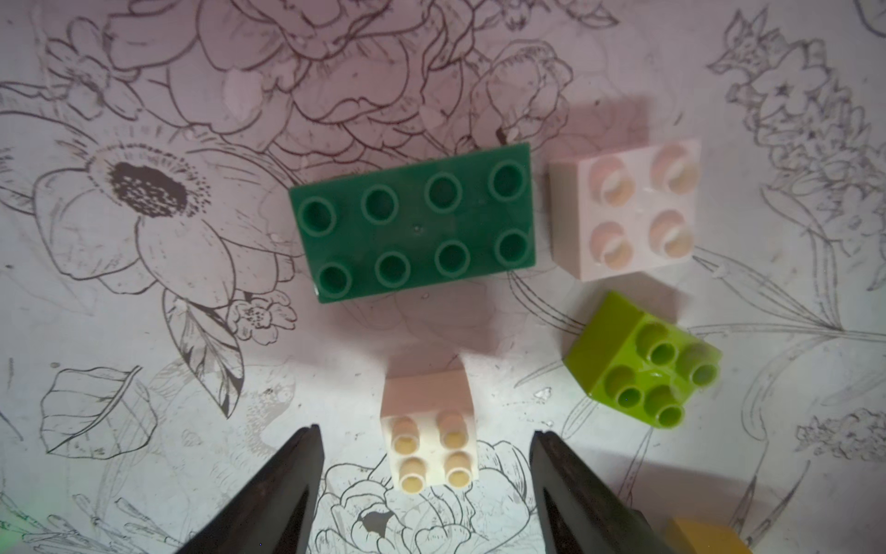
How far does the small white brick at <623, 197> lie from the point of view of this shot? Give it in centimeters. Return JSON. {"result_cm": 7.8}
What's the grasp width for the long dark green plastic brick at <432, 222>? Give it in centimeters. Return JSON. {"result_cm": 3.1}
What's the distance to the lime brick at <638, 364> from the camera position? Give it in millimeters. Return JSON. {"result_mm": 100}
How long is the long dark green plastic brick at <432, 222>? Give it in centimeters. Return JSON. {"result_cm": 6.1}
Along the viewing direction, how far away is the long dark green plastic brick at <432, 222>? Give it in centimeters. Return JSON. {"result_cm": 8.3}
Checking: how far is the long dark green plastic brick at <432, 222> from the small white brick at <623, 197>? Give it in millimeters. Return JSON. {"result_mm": 49}
